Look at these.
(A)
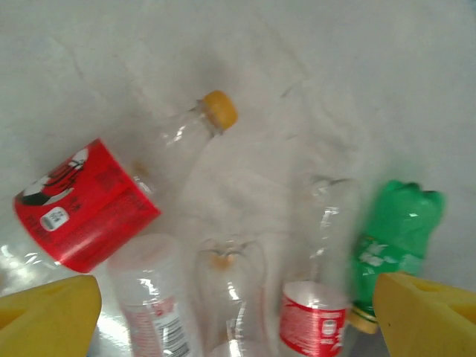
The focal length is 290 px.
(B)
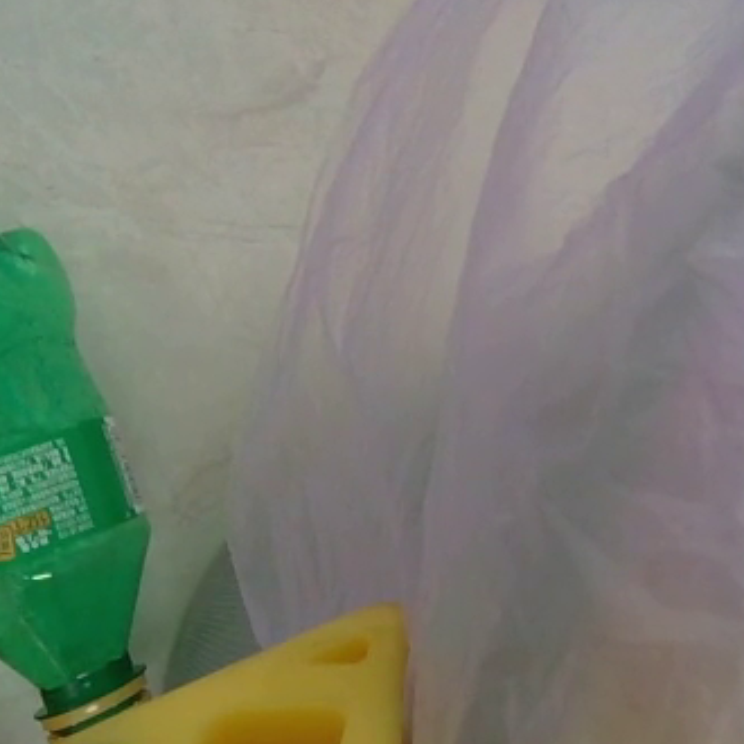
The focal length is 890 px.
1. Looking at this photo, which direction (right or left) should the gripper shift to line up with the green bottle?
left
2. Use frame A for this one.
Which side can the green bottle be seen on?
right
